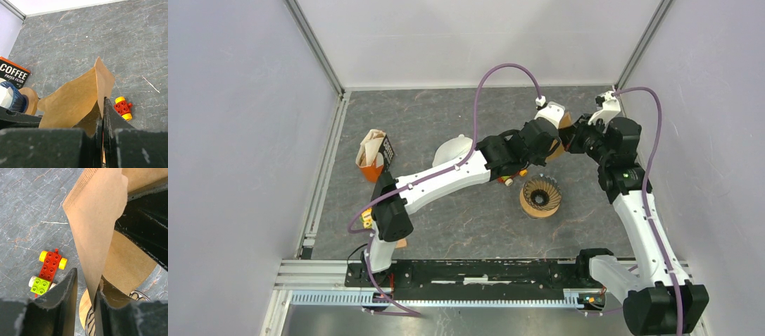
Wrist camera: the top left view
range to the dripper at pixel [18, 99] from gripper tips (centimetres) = 27.5
